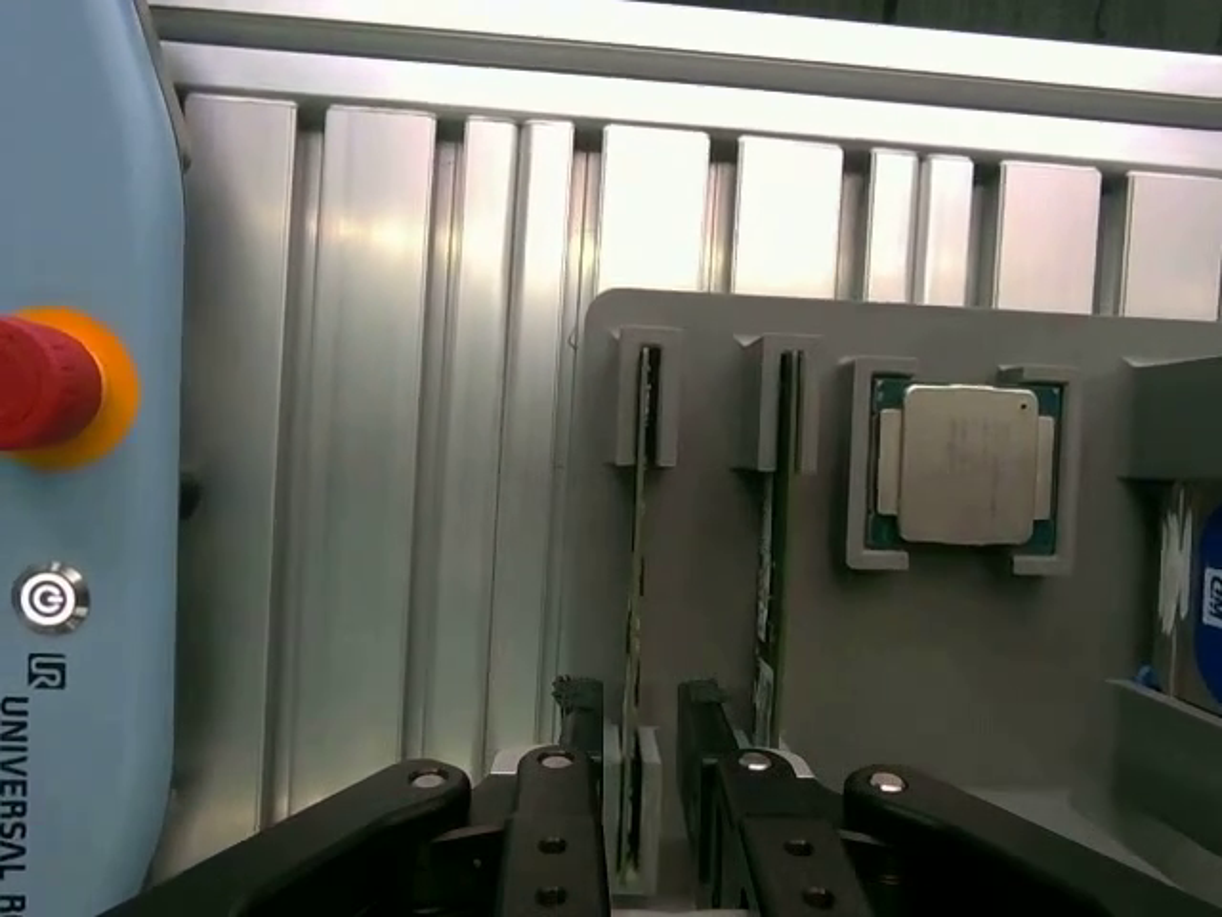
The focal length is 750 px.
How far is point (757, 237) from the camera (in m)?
0.22
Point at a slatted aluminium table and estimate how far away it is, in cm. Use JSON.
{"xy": [476, 381], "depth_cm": 21.9}
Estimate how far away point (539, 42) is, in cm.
21.7
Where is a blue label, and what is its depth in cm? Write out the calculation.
Pixel: (1205, 614)
Edges: (1207, 516), (1207, 692)
Span in the image = 692 − 516 = 176 px
Physical span ≈ 4.7 cm
Depth = focal length × physical span / span in the image = 750 × 4.7 / 176 = 20.0 cm
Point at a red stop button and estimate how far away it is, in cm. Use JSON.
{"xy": [37, 381], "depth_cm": 15.6}
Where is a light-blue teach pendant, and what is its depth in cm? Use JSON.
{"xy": [84, 575], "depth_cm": 17.7}
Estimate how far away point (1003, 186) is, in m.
0.22
